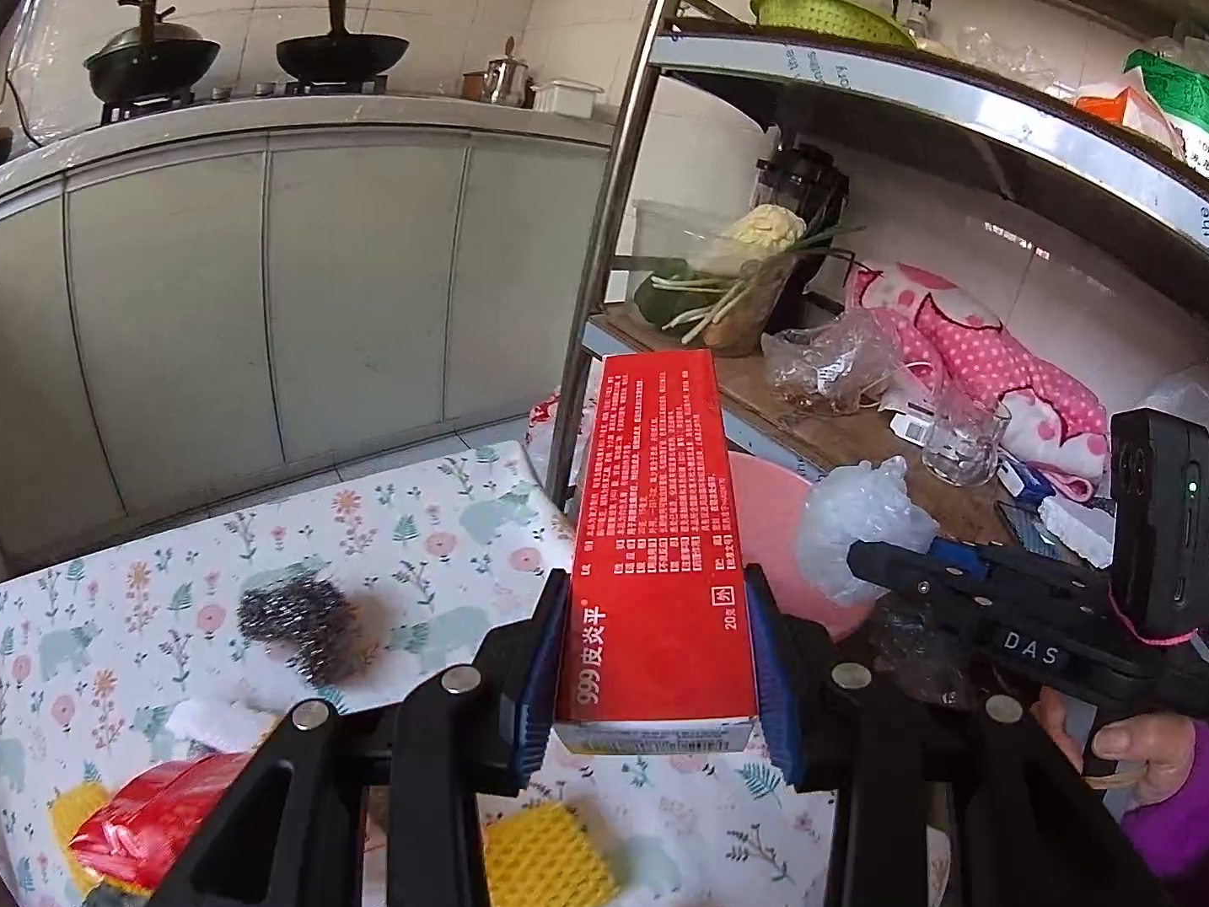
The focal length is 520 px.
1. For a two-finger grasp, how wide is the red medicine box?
4.0cm.
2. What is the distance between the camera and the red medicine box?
10.0cm.
